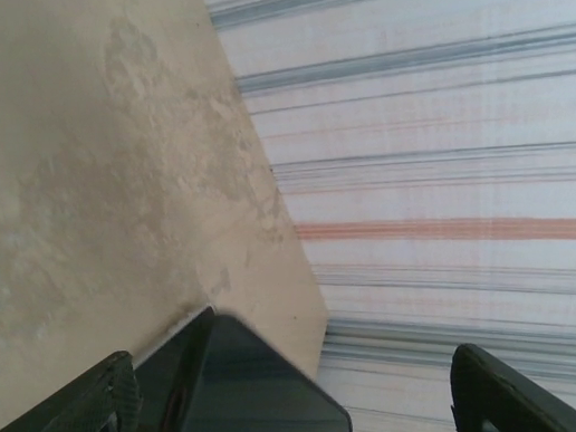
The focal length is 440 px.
When the surface at x=516, y=383 and the surface at x=391, y=258 are compared by camera distance, the farther is the surface at x=391, y=258.
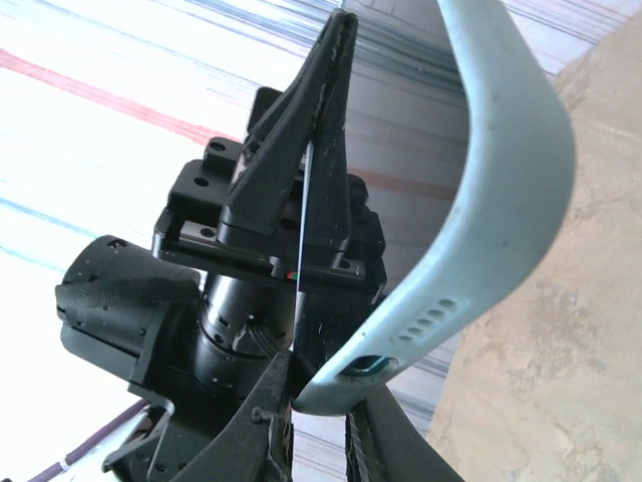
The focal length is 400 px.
When the surface at x=116, y=170 and the surface at x=209, y=308 are compared by camera distance, the farther is the surface at x=116, y=170.
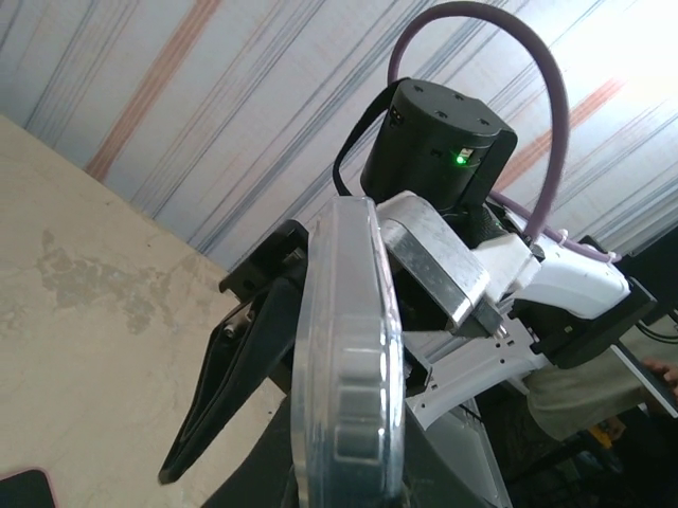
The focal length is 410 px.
When the surface at x=423, y=366 and the surface at x=471, y=82 are compared by camera distance, the farther is the surface at x=471, y=82.
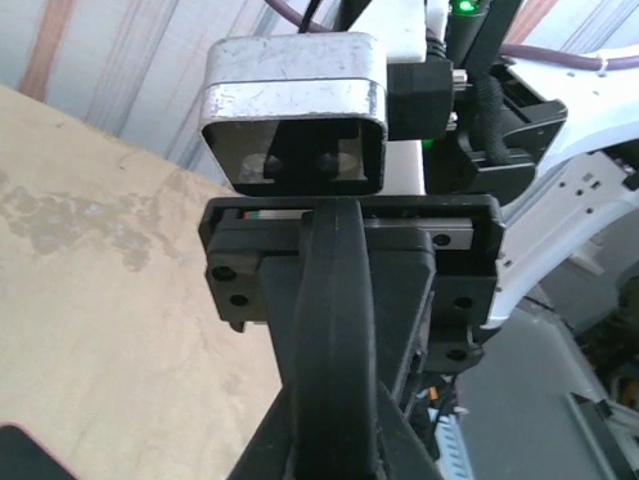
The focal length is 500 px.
When the surface at x=584, y=149 and the surface at x=256, y=68 are compared by camera distance, the farther is the surface at x=584, y=149.
